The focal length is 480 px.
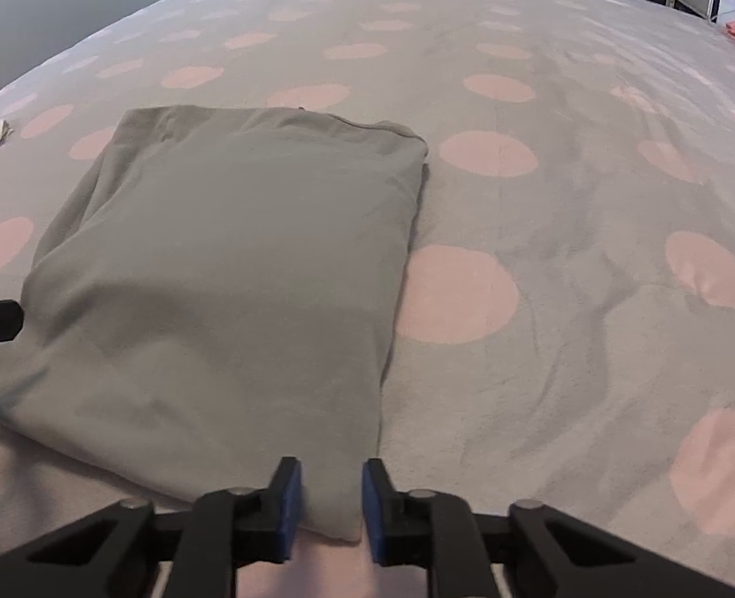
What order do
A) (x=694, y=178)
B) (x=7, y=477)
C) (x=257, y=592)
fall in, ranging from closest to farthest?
1. (x=257, y=592)
2. (x=7, y=477)
3. (x=694, y=178)

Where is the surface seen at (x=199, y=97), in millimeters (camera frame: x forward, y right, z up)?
(448, -164, 208)

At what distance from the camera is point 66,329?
209 millimetres

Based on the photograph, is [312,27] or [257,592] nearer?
[257,592]

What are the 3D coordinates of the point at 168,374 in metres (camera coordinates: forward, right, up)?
(0.197, -0.085, -0.031)

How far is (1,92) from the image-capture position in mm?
670

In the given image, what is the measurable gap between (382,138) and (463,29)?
0.43 metres

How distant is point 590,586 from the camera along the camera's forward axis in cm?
5.6

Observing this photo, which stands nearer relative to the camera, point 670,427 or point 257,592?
point 257,592

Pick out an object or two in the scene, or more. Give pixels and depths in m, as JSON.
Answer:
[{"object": "polka-dot bed", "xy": [570, 186], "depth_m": 0.323}]

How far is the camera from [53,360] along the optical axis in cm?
20.0

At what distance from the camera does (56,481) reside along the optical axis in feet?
0.57

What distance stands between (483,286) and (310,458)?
12.9 cm

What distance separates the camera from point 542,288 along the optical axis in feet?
0.82

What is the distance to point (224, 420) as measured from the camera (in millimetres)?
186

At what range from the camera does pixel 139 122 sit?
0.33m

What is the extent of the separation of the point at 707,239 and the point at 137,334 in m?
0.36

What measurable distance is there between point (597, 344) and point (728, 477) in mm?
94
